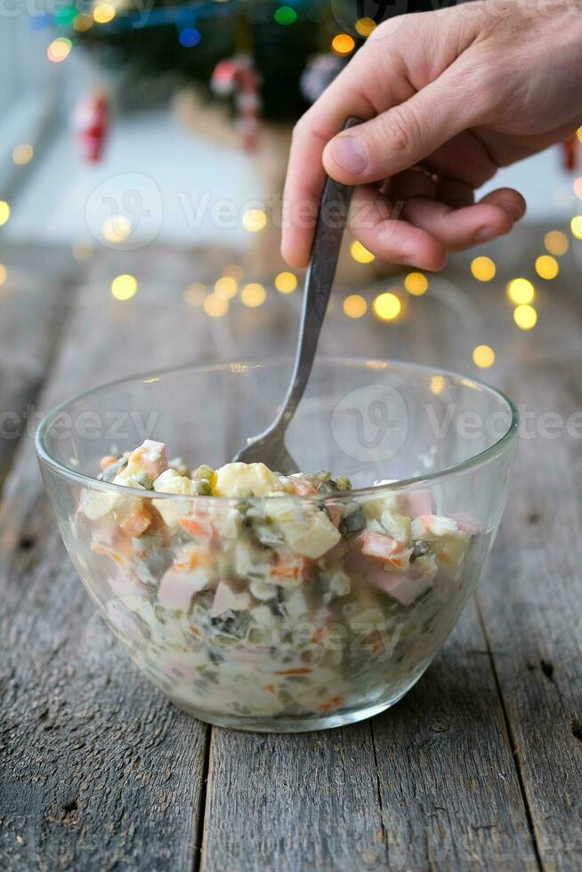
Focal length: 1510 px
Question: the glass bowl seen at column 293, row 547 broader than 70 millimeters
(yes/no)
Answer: Yes

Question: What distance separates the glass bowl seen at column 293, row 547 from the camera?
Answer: Approximately 574 millimeters

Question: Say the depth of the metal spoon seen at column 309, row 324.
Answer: Approximately 697 millimeters

